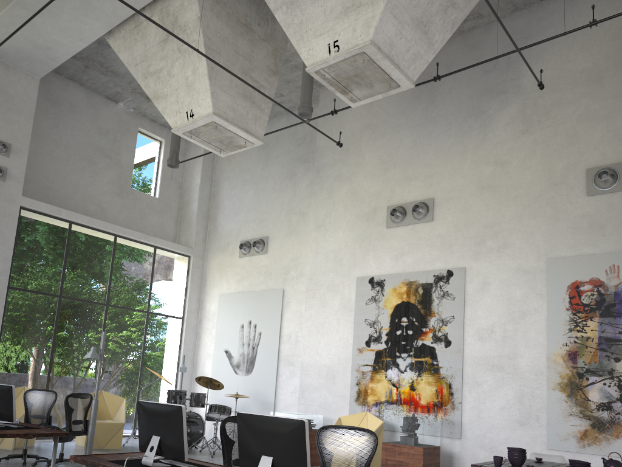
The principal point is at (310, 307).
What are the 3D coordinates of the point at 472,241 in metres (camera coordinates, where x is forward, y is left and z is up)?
(9.60, -2.90, 1.20)

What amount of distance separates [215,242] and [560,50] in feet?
30.8

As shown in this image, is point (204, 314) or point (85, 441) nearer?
point (85, 441)

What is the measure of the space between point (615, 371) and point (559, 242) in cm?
218

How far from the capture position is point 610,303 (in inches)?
316

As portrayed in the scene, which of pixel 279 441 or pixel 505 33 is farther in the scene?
pixel 505 33

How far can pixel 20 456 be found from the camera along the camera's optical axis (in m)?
8.61

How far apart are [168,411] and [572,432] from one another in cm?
628

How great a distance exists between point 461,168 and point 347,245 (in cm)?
278

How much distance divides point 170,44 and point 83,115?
5.35 m

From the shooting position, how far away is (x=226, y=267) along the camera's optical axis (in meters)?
14.5

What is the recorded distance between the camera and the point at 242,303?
45.2 ft

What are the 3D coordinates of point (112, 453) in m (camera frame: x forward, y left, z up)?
(5.31, 1.97, -1.45)

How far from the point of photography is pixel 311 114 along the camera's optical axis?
26.6ft

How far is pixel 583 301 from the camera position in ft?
27.1

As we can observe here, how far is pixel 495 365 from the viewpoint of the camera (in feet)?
29.4

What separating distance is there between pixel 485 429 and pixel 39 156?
11.3 m

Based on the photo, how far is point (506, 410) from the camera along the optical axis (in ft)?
28.7

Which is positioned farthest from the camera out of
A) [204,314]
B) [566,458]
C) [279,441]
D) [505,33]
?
[204,314]

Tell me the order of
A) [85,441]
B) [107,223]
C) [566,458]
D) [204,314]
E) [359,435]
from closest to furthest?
[359,435] → [566,458] → [85,441] → [107,223] → [204,314]

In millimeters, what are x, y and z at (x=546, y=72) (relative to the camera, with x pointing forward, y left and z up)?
(9233, -4084, 4065)

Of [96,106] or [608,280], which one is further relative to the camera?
[96,106]

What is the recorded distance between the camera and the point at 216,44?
29.0 feet
